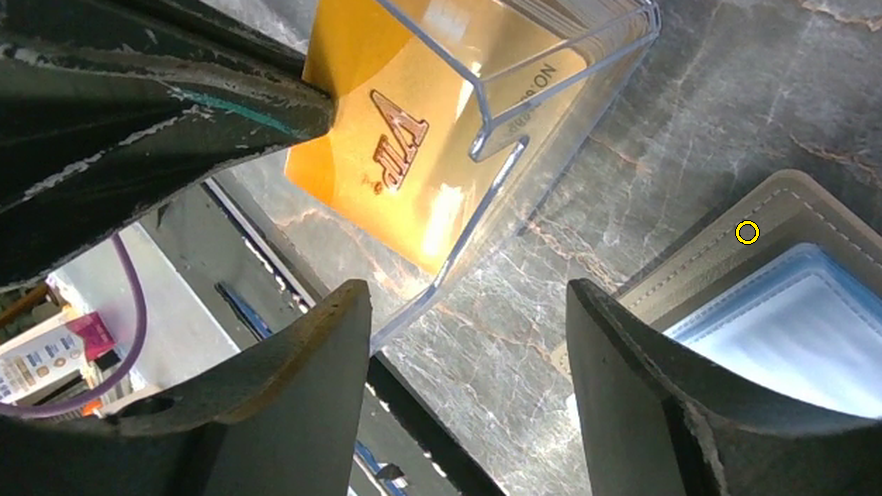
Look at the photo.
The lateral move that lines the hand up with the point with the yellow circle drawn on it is 6.1 centimeters to the right.
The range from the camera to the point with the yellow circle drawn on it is 13.2 centimeters.
